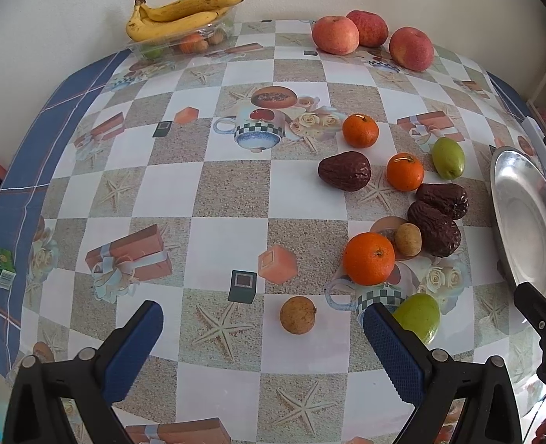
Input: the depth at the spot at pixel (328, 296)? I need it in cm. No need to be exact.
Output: about 17cm
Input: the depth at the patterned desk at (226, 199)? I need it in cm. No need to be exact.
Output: about 20cm
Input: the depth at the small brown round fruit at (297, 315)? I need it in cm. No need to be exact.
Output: about 14cm
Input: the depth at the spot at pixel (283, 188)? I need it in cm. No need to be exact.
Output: about 21cm
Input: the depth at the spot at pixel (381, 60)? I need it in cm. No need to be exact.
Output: about 29cm
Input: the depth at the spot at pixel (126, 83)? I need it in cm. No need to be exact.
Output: about 30cm
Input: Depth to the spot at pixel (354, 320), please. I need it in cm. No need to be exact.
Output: about 16cm
